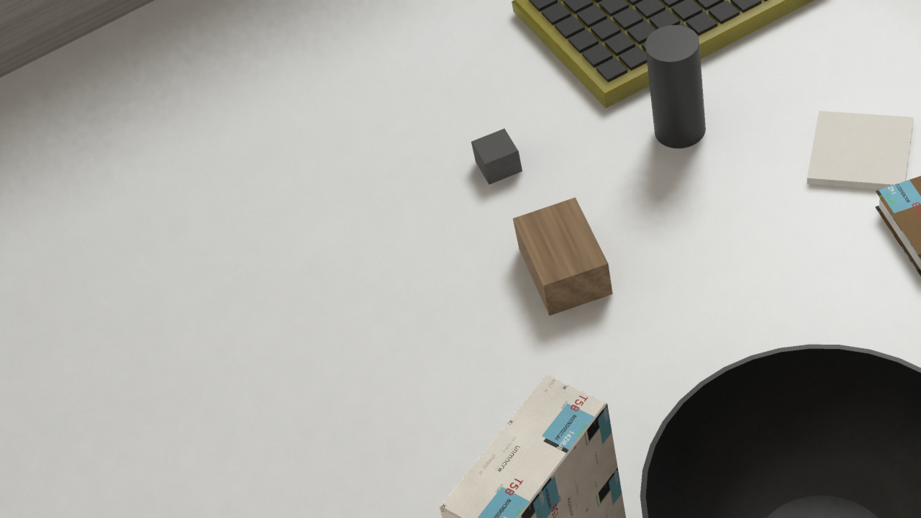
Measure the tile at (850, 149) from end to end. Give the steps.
Real span ~ 6.2 cm
Edge pixels: (812, 146), (908, 154)
Apparent span = sqrt((908 - 812)**2 + (154 - 146)**2) = 96 px
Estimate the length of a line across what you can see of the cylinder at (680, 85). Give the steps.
Real span ~ 3.4 cm
Edge pixels: (649, 89), (702, 84)
Apparent span = sqrt((702 - 649)**2 + (89 - 84)**2) = 53 px
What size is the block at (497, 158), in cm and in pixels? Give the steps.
Real span ~ 3.2 cm
Edge pixels: (488, 134), (505, 178)
Apparent span = sqrt((505 - 488)**2 + (178 - 134)**2) = 47 px
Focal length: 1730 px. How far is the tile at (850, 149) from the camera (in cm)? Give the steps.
Depth = focal length * real span / apparent span = 1730 * 6.2 / 96 = 111.7 cm
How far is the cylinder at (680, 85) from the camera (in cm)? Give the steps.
Depth = focal length * real span / apparent span = 1730 * 3.4 / 53 = 111.0 cm
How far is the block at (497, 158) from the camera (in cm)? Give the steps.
Depth = focal length * real span / apparent span = 1730 * 3.2 / 47 = 117.8 cm
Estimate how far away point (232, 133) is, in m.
1.258
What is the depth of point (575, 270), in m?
1.081
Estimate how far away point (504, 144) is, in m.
1.177
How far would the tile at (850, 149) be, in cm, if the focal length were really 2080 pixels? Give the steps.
Depth = focal length * real span / apparent span = 2080 * 6.2 / 96 = 134.3 cm
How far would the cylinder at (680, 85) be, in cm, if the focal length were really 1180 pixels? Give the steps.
Depth = focal length * real span / apparent span = 1180 * 3.4 / 53 = 75.7 cm
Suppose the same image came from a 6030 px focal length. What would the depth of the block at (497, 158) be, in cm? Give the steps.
Depth = focal length * real span / apparent span = 6030 * 3.2 / 47 = 410.6 cm
